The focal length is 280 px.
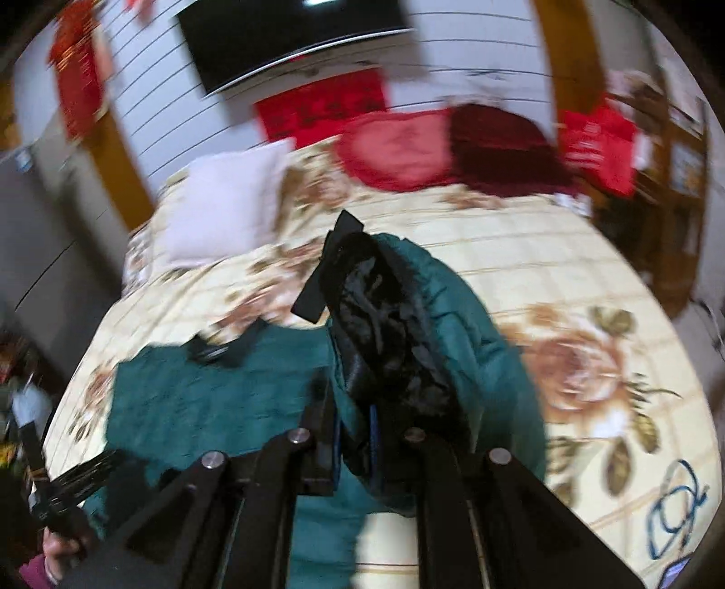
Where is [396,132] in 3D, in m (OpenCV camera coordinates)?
(0.149, -0.569, 0.748)

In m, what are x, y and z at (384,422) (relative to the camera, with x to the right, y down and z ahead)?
(0.011, 0.036, 0.082)

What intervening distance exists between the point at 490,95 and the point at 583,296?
0.83 m

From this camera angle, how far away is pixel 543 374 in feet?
0.82

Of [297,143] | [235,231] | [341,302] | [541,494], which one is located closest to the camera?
[541,494]

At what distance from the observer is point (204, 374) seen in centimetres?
32.1

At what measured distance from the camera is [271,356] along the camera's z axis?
1.109ft

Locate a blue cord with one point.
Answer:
[675,503]

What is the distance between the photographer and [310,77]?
2.291 ft

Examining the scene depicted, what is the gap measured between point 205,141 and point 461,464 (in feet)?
4.06

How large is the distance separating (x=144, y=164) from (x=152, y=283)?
675 mm

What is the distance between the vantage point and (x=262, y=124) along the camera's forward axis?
0.82 meters

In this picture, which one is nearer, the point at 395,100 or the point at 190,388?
the point at 190,388

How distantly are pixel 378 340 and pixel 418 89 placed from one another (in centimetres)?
99.3

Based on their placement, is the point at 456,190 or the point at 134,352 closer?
the point at 134,352

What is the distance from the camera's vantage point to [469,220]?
516mm

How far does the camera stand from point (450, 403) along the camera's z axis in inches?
3.55

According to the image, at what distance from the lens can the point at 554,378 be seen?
0.24 meters
